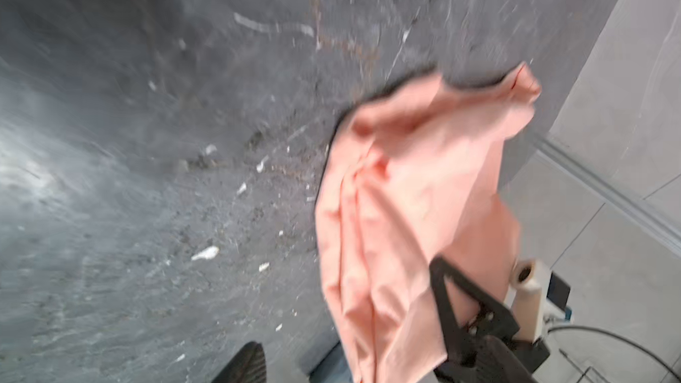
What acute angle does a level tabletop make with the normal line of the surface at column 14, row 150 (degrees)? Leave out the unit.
90
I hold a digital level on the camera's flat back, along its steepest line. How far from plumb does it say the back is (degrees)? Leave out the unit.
26
